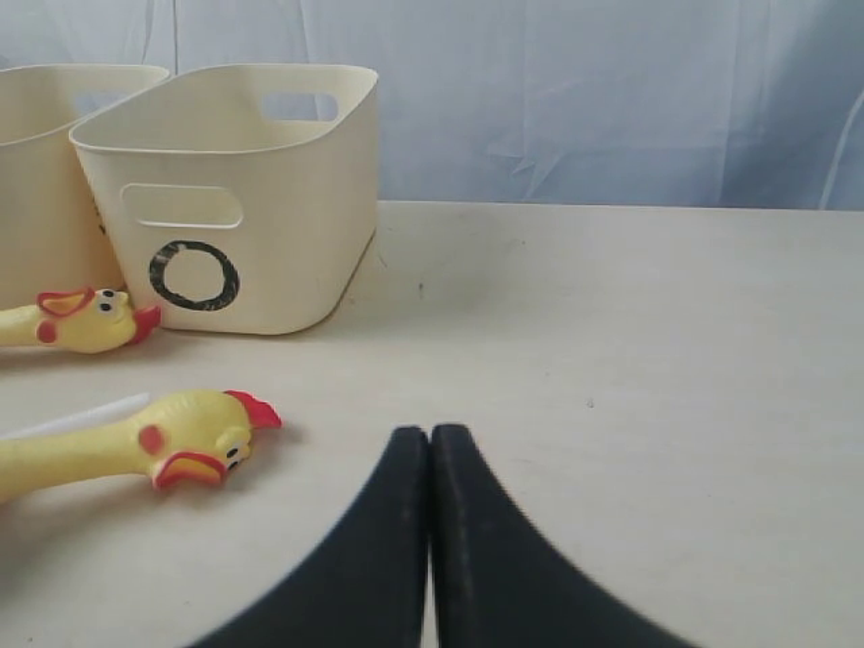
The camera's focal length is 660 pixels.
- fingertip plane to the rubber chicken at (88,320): 31.5 cm
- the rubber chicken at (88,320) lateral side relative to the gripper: Left
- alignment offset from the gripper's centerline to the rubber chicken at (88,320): 22.4 cm left; 10.0 cm down
